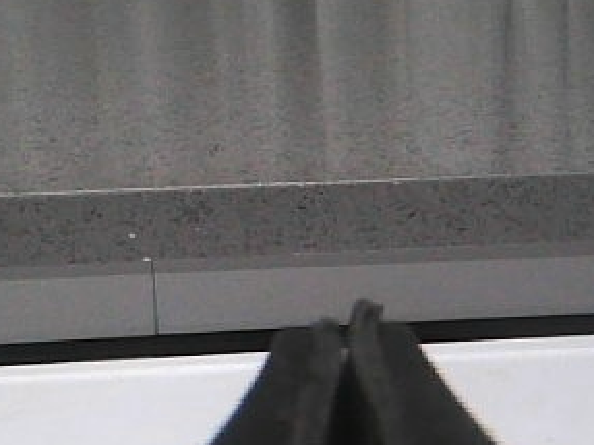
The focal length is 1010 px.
> The spot at 321,344 is it farther from camera than the spot at 27,243?
no
> What's the distance from my viewpoint to the spot at 212,371 in mm? No need to be exact.
536mm or so.
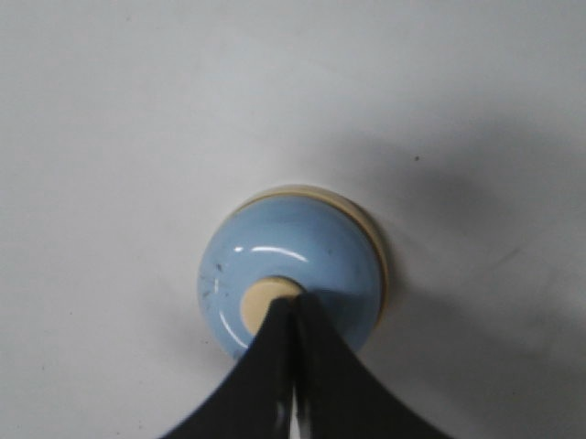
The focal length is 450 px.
> What's the distance from my viewpoint to the spot at 486,102 in mm? No need to be exact.
148mm or so.
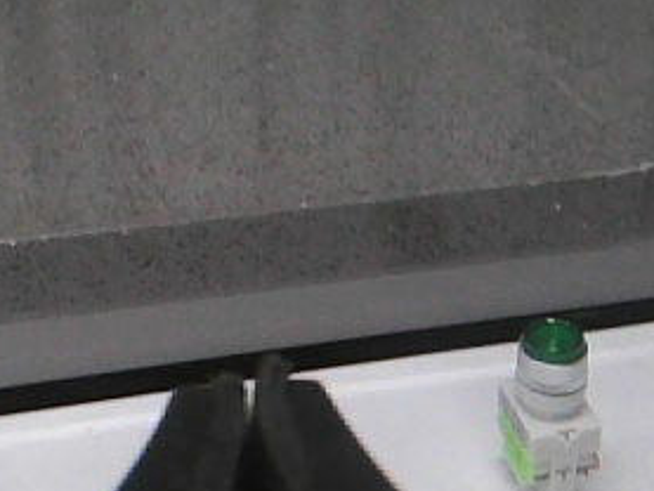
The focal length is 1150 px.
> What's the distance from my viewpoint to the spot at 400,374 in mm? No need to be exact.
569mm or so.
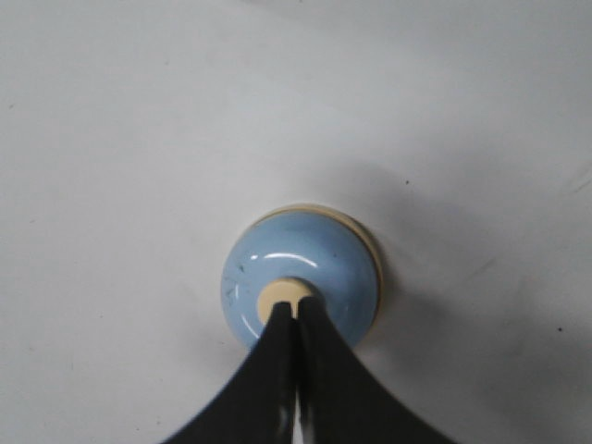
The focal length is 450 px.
> What's the distance from my viewpoint to the spot at 388,147 in mm? No need to be exact.
184mm or so.
